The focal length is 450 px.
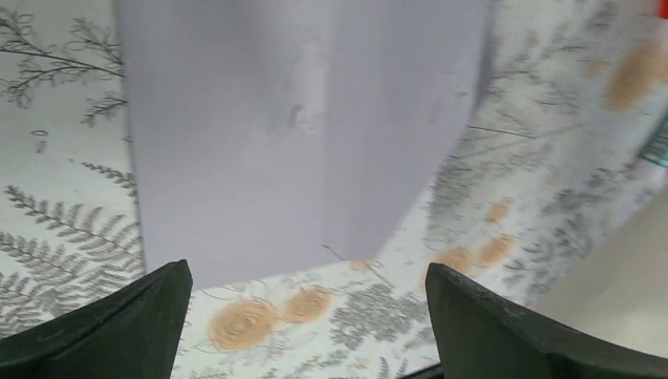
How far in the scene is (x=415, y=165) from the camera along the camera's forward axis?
253mm

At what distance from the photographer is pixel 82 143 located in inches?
6.68

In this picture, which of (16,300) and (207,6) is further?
(16,300)

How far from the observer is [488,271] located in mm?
340

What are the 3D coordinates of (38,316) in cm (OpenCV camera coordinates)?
(-13.6, 5.8, 19.6)

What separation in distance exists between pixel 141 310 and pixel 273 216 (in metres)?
0.125

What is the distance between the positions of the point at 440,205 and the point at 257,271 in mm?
119

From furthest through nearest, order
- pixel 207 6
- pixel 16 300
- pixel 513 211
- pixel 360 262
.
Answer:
pixel 513 211
pixel 360 262
pixel 16 300
pixel 207 6

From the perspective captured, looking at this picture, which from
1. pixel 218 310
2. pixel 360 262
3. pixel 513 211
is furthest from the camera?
pixel 513 211

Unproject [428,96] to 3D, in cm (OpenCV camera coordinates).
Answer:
(4.7, -4.7, 23.3)

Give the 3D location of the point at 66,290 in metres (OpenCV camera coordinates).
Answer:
(-0.122, 0.046, 0.196)

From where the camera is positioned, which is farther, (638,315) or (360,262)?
(360,262)

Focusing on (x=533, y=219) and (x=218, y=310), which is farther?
(x=533, y=219)

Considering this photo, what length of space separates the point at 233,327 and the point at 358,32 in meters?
0.171

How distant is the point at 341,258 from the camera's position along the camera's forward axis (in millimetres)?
264

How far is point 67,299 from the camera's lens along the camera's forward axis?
198 mm

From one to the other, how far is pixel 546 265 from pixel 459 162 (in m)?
0.166

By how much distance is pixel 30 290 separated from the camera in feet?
0.618

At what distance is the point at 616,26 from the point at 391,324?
23.0 cm

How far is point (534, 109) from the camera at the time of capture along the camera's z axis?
10.78 inches

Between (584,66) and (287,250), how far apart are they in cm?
20.4

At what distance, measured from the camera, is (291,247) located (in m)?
0.243

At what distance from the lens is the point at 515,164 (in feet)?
0.956
